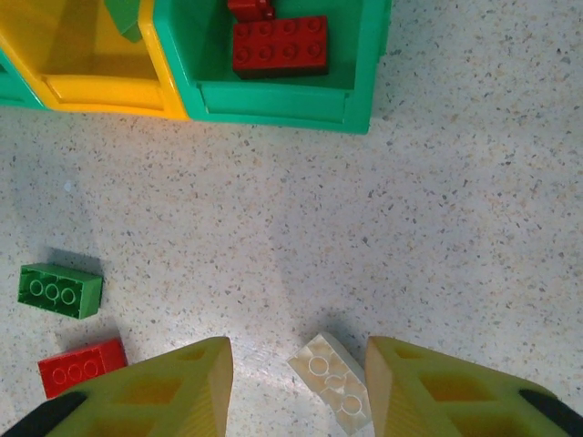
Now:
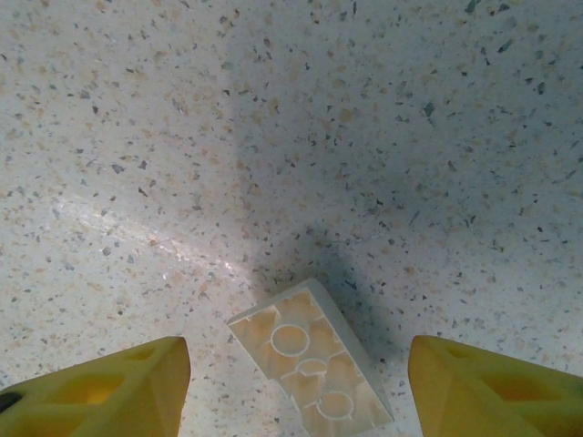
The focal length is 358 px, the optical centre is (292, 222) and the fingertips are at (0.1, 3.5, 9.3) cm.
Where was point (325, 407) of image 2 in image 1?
[346, 407]
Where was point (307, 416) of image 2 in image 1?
[340, 416]
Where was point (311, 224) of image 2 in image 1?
[323, 305]
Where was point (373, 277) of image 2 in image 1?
[362, 329]
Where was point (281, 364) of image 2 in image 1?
[318, 383]
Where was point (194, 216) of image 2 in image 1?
[265, 310]
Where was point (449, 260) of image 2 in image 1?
[400, 314]
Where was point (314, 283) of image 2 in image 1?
[326, 334]
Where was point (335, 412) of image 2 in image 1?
[353, 410]
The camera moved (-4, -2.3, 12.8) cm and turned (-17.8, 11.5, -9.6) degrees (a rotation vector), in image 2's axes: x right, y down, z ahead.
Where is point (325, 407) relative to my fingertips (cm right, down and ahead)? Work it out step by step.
In image 1: (346, 407)
Lens distortion: small
Corrected for the turn = (346, 407) rotated by (17.8, -11.5, 9.6) degrees = (252, 282)
Parallax in y = 282 - 407 = -125 px
Pixels from centre = 282 - 222 = 60 px
Depth = (focal length * move down - pixels from centre * move ahead) / parallax = (358 * (-2.3) - 60 * 12.8) / (-125) = (-823.4 - 768) / (-125) = -1591.4 / (-125) = 12.7 cm
Right of the camera = (x - centre x) * depth / focal length = (325 - 292) * 12.7 / 358 = 1.2 cm
Down from the camera = (y - centre y) * depth / focal length = (407 - 222) * 12.7 / 358 = 6.6 cm
From the fingertips = (right, down, depth) - fingertips = (1.2, 6.6, 12.7) - (0.1, 3.5, 9.3) = (1.1, 3.1, 3.4) cm
Between the fingers? no
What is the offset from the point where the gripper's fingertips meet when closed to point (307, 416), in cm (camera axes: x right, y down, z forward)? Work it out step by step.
In image 1: (340, 416)
Lens distortion: small
Corrected for the turn = (340, 416) rotated by (17.8, -11.5, 9.6) degrees = (246, 289)
Parallax in y = 289 - 416 = -127 px
Pixels from centre = 289 - 222 = 67 px
Depth = (focal length * move down - pixels from centre * move ahead) / parallax = (358 * (-2.3) - 67 * 12.8) / (-127) = (-823.4 - 857.6) / (-127) = -1681 / (-127) = 13.2 cm
Right of the camera = (x - centre x) * depth / focal length = (307 - 292) * 13.2 / 358 = 0.6 cm
Down from the camera = (y - centre y) * depth / focal length = (416 - 222) * 13.2 / 358 = 7.2 cm
From the fingertips = (right, down, depth) - fingertips = (0.6, 7.2, 13.2) - (0.1, 3.5, 9.3) = (0.5, 3.7, 3.9) cm
Between the fingers? no
